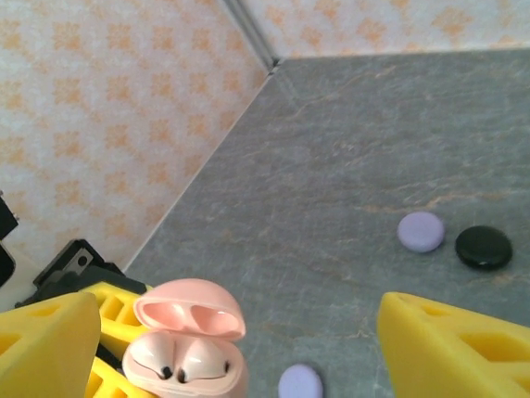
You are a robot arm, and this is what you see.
- how to center the jaws on the pink earbud @ x=206, y=363? left or right, up or down, how much
[mm] Leave out the unit. Positive means right and down.
= (-12, 46)
- Report the distance the pink earbud @ x=206, y=363 lies ahead of the fingertips along the gripper's heading. [mm] Leave out the unit.
= 18
